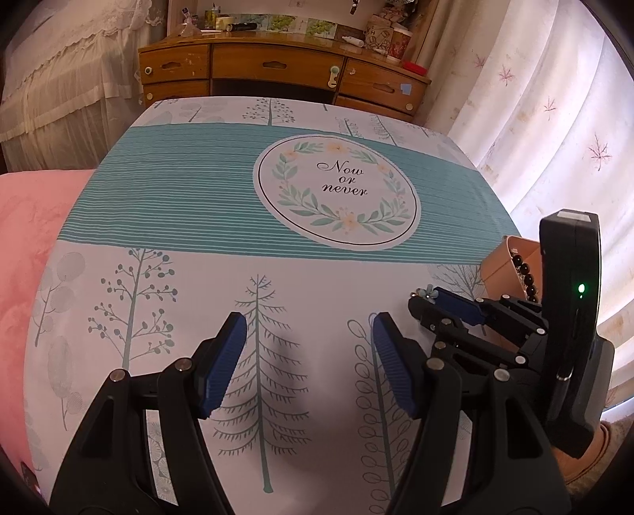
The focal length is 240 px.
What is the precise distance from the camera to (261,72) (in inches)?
28.44

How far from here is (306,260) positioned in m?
0.204

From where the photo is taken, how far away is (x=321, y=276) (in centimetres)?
19.8

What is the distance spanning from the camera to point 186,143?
0.273 meters

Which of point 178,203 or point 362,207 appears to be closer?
point 178,203

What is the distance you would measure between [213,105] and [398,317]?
42.4cm

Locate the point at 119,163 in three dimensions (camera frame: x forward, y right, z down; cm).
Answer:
(23.5, -25.3, -11.5)

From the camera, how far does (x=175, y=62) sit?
2.056 ft

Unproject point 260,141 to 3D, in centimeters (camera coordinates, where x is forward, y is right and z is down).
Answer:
(29.7, -6.6, -14.4)

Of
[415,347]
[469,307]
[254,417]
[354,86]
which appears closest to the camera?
[415,347]

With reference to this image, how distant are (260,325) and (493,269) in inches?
9.77

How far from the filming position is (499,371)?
2.40 inches

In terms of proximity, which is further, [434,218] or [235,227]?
[434,218]

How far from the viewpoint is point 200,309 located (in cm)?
16.2

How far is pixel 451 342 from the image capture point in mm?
121

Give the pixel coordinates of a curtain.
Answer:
(535, 119)

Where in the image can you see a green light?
(581,287)

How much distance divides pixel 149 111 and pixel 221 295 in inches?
15.55

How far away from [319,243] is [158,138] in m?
0.279
